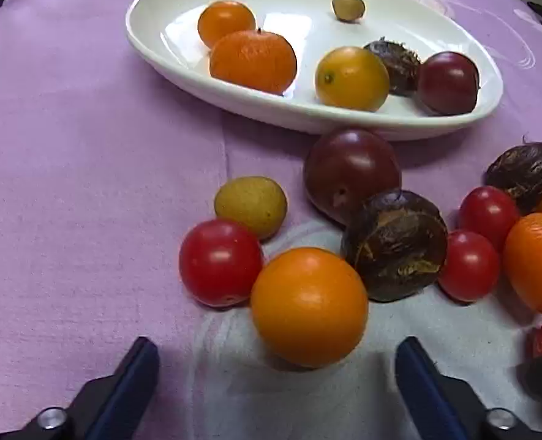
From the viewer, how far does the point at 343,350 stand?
4.18 inches

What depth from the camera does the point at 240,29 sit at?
207 millimetres

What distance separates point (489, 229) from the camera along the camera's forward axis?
146mm

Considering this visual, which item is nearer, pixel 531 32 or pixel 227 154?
pixel 227 154

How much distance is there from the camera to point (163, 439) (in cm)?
10.3

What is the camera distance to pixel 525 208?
0.551 feet

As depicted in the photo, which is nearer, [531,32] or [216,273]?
[216,273]

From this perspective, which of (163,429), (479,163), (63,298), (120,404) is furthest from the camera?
(479,163)

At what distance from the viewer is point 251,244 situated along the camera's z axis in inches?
4.96

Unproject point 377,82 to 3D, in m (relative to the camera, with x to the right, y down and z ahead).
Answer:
(0.052, -0.068, 0.171)

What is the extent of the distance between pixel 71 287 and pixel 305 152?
12.3cm

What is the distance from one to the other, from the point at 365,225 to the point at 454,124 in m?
0.08

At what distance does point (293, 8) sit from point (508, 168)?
21.8 cm

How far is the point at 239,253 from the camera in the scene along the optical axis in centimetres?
12.2

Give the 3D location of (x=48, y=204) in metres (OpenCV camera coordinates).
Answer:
(-0.102, -0.009, 0.151)

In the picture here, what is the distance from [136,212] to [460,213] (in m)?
0.14

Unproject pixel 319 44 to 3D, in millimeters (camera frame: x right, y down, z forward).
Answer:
(34, -127, 250)

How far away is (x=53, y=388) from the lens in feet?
0.35

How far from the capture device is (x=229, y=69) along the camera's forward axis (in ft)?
0.56

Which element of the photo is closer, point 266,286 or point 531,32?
point 266,286

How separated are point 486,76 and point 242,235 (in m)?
0.21

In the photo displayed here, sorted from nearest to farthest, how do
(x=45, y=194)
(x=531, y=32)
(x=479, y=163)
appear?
1. (x=45, y=194)
2. (x=479, y=163)
3. (x=531, y=32)

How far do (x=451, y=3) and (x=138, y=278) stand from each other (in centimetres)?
44.4
